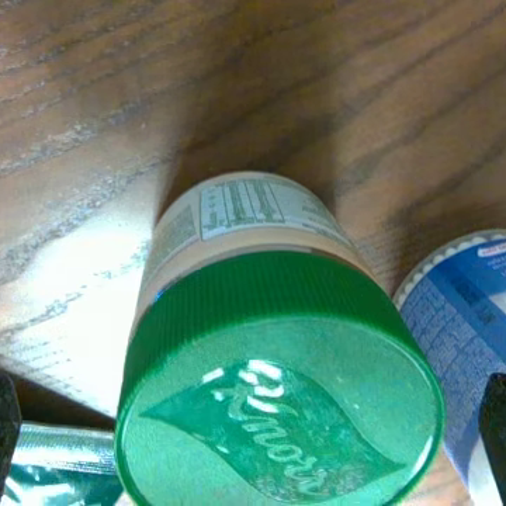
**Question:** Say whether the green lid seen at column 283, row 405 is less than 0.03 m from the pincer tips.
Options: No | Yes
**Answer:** Yes

